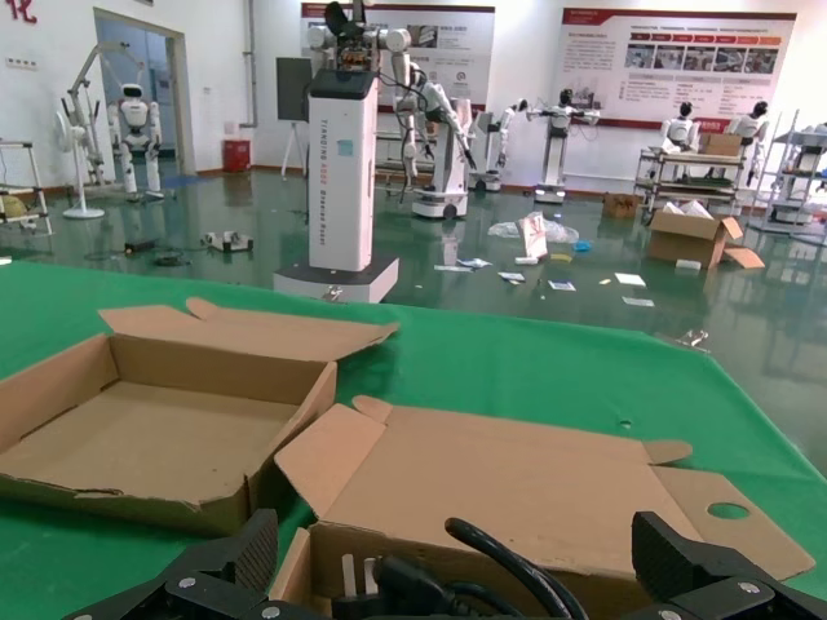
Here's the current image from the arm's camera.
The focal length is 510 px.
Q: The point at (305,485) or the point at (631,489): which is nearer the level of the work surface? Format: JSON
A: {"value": "point at (631,489)"}
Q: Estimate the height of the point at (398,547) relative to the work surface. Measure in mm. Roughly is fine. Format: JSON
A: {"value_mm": 43}
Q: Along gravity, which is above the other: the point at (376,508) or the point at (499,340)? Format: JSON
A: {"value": "point at (376,508)"}
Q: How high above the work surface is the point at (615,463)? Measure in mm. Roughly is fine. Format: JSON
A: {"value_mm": 18}
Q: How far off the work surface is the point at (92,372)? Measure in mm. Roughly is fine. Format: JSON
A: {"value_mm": 22}
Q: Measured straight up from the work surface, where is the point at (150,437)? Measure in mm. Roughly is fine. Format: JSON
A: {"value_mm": 0}
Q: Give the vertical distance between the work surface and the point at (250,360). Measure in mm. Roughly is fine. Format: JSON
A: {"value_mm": 40}
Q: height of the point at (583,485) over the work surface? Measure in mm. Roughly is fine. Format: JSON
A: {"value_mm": 25}
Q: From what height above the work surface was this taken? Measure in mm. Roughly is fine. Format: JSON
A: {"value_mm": 264}
